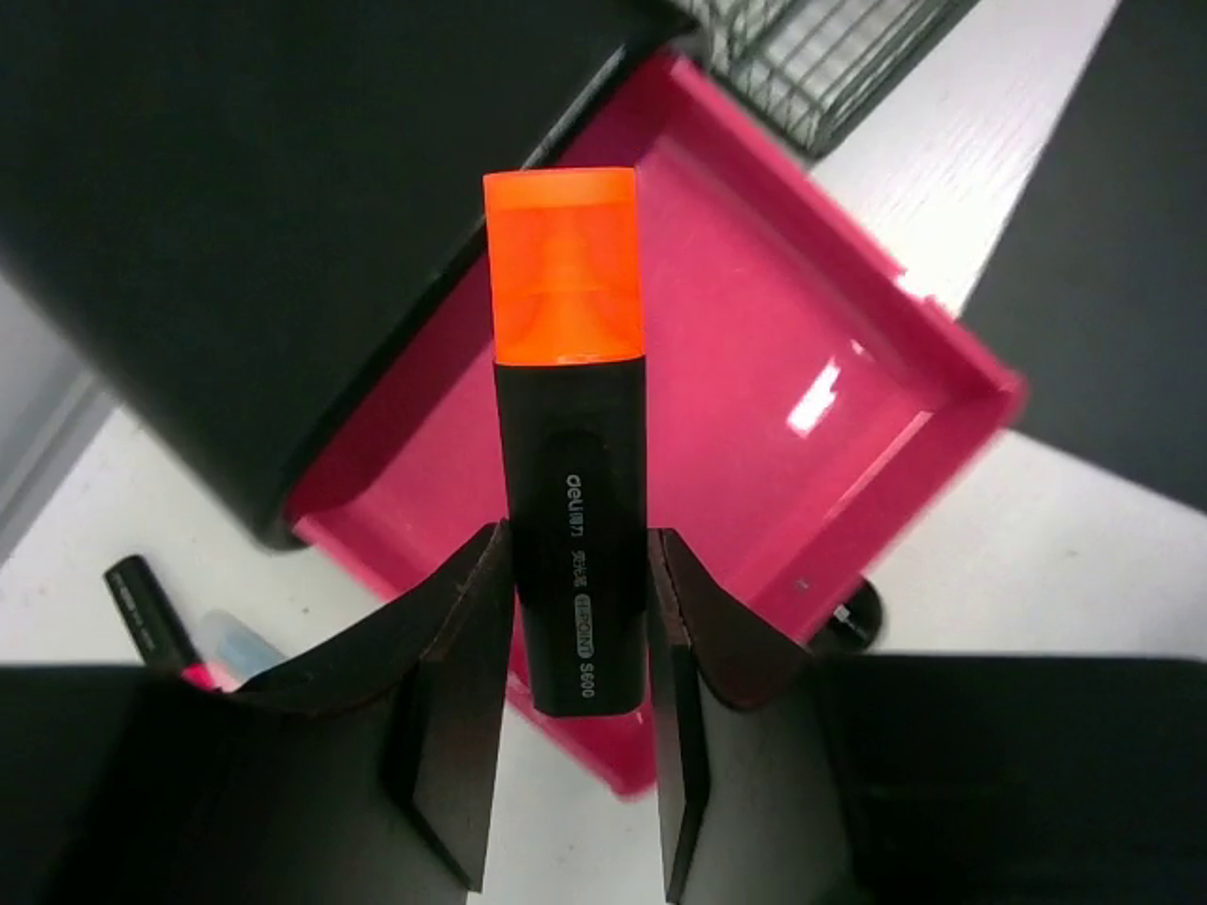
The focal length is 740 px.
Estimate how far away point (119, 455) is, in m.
0.41
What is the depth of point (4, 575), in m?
0.42
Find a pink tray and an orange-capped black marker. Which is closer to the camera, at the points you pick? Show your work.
Pink tray: at (819, 396), depth ~ 23.4 cm
Orange-capped black marker: at (559, 225), depth ~ 11.6 cm
Compare the depths: 11.6 < 23.4
Closer: orange-capped black marker
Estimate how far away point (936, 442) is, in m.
0.22
